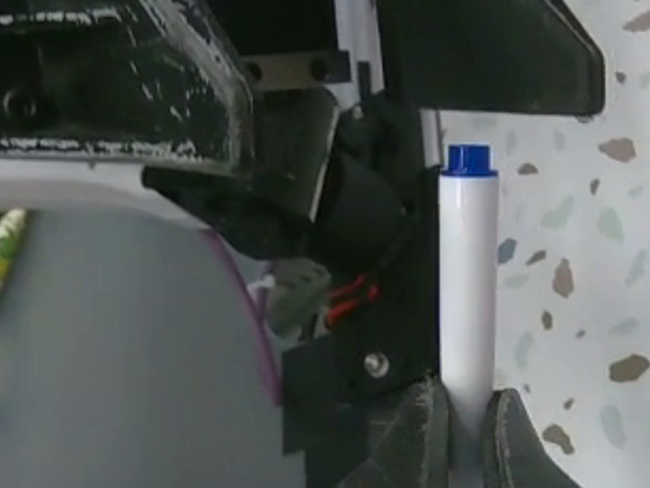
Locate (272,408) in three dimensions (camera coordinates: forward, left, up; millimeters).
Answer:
(519, 31, -101)

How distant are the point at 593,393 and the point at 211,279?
318 millimetres

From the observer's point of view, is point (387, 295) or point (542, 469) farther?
point (387, 295)

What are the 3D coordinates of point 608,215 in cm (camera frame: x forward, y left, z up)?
(40.2, -14.0, 1.5)

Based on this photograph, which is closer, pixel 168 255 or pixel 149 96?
pixel 149 96

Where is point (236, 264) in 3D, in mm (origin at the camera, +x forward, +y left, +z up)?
(599, 59, -15)

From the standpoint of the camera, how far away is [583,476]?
1.187 feet

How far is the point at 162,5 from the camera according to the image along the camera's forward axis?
5.35 inches

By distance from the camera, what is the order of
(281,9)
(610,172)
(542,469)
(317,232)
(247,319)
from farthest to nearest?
(247,319)
(317,232)
(610,172)
(281,9)
(542,469)

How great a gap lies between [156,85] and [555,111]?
7.7cm

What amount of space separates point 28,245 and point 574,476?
612 millimetres

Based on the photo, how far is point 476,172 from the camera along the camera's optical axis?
0.13 meters

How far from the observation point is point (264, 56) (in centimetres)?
22.2

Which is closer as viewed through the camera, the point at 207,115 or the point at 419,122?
the point at 207,115

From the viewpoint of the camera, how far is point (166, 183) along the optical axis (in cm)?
40.3

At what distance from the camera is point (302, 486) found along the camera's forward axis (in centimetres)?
47.6

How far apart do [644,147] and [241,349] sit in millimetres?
291

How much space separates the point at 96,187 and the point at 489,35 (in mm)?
302

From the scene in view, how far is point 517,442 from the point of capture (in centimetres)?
10.8

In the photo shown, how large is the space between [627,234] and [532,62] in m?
0.24

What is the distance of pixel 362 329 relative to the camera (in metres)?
0.48

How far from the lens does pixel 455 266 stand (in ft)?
0.44

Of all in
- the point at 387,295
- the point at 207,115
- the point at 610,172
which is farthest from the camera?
the point at 387,295
